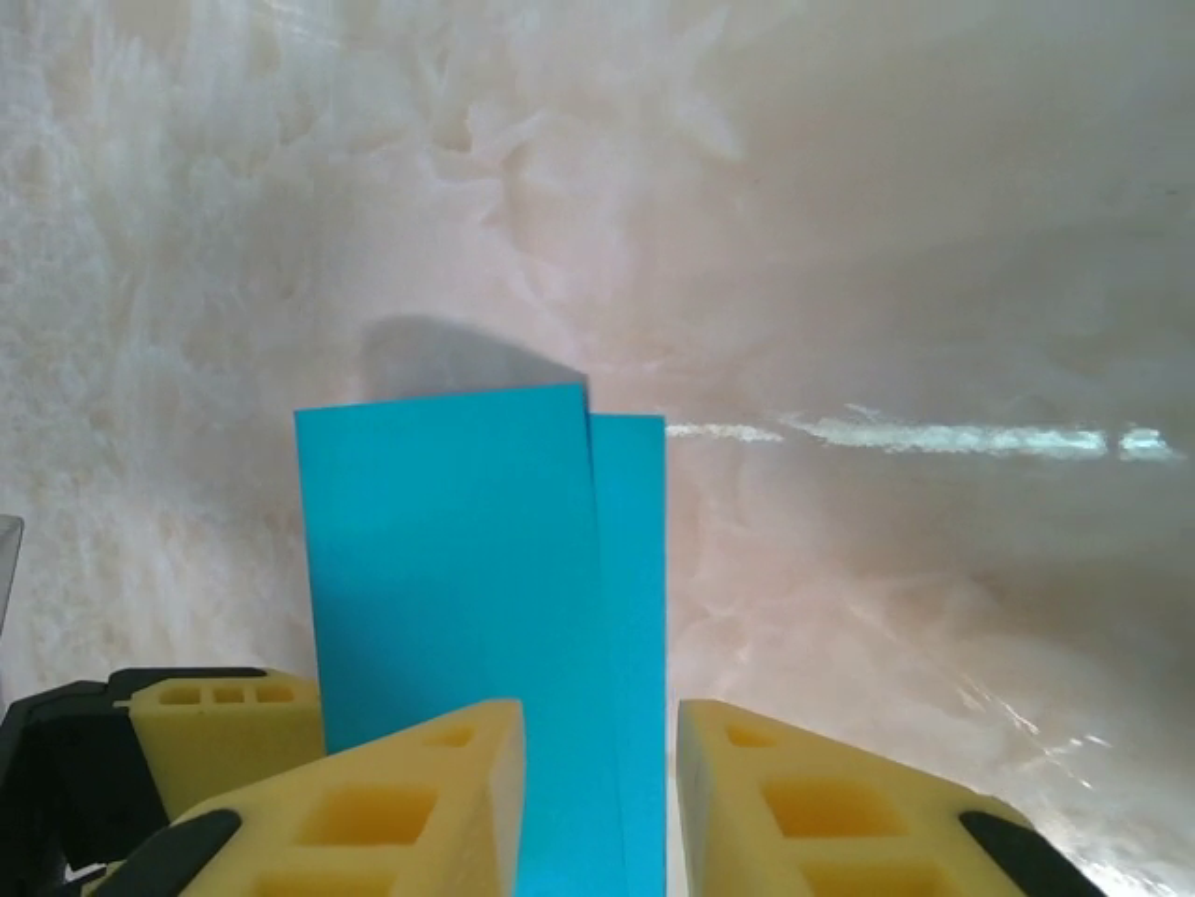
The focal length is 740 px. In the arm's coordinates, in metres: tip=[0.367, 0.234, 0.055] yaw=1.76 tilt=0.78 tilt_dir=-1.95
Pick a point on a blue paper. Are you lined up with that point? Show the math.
Blue paper: at (628, 443)
Going straight down, the gripper lands at: (766, 646)
Offset right in the picture ≈ -0.029 m
Offset up in the picture ≈ 0.035 m
Picture right, in the arm's axes = (cos(yaw), sin(yaw)) = (cos(1.76), sin(1.76)) = (-0.188, 0.982)
Picture up, in the arm's axes = (-sin(yaw), cos(yaw)) = (-0.982, -0.188)
Move = offset right × picture right + offset up × picture up = -0.029 × (-0.188, 0.982) + 0.035 × (-0.982, -0.188) = (-0.029, -0.035) m
Goal = tip + move = (0.367, 0.234) + (-0.029, -0.035) = (0.338, 0.199) m
Length of the move = √((-0.029)² + (-0.035)²) = 0.045 m
Lined up (within 0.02 m)? 0.045 ≥ 0.02, so no
